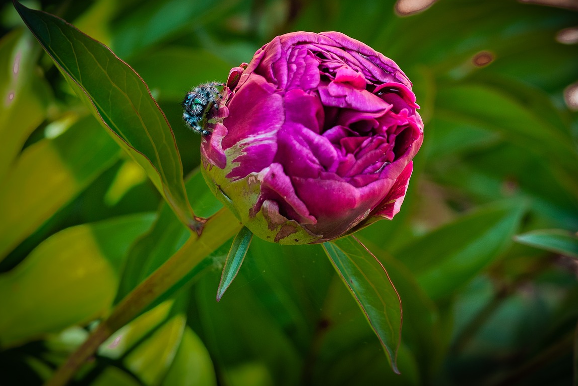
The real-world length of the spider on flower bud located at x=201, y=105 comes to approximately 0.012 metres.
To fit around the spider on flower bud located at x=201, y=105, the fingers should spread 0.007 metres.
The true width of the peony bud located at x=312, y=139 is 0.047 metres.
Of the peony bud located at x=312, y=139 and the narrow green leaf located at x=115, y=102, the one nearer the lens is the peony bud.
